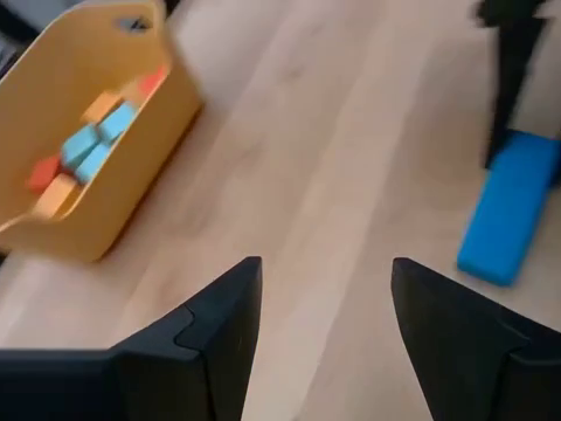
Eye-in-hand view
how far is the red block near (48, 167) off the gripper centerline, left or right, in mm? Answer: Left: 212 mm.
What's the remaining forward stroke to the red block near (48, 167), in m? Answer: 0.207 m.
